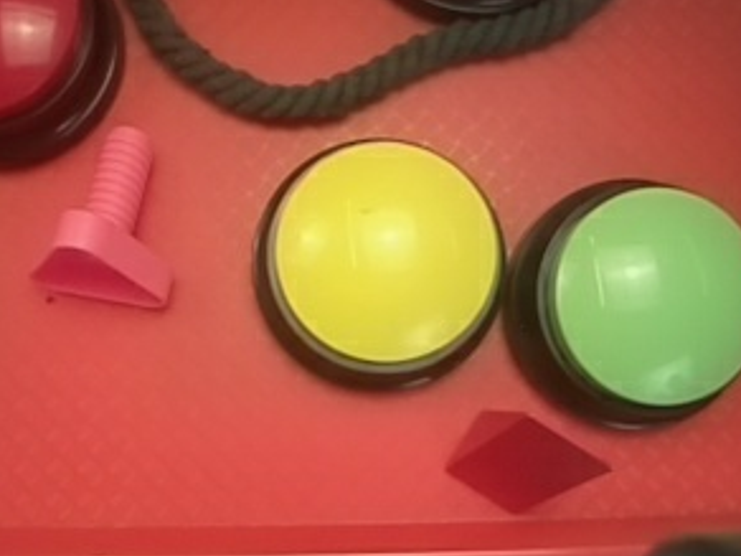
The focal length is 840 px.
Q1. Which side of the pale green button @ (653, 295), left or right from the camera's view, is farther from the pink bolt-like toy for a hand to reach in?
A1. right

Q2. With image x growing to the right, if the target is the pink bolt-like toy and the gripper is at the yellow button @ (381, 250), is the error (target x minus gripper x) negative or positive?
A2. negative

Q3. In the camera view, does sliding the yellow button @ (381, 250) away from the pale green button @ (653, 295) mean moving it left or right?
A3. left

